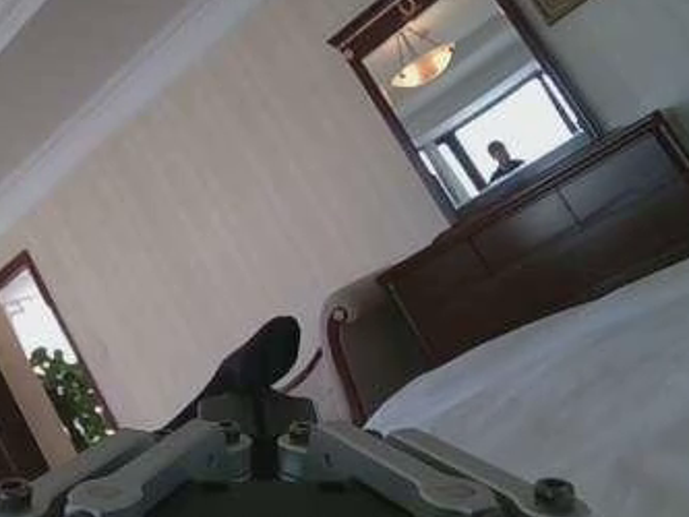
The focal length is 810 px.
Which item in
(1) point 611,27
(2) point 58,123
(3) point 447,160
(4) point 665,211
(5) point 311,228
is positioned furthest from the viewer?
(2) point 58,123

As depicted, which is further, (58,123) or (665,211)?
(58,123)

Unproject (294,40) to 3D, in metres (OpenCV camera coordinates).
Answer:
(-0.237, -1.026, 3.779)

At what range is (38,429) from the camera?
5.19 meters

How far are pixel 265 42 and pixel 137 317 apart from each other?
1.69 meters

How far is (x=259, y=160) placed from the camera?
3968mm

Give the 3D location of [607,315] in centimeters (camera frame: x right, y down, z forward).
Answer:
(35.1, 7.6, 117.5)

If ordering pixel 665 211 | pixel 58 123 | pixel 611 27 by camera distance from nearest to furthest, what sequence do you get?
pixel 665 211
pixel 611 27
pixel 58 123

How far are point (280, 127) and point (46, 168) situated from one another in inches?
59.25

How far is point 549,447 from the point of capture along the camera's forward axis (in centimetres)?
76.0

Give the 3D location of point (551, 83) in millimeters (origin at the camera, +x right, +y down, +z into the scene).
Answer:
(800, -693, 3327)

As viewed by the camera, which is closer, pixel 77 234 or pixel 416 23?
pixel 416 23

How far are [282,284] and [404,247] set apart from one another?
0.67 metres

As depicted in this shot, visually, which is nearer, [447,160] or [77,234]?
[447,160]

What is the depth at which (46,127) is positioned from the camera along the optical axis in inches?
165.36

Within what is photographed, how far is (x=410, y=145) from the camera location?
3.58 m

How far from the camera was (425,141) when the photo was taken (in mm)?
3569

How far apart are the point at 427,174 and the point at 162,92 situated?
1.50 m

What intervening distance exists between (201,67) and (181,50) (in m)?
0.14

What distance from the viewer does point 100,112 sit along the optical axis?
166.18 inches

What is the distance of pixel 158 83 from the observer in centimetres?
411.6

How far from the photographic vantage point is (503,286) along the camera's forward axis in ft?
10.15

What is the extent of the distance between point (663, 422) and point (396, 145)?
120.74 inches
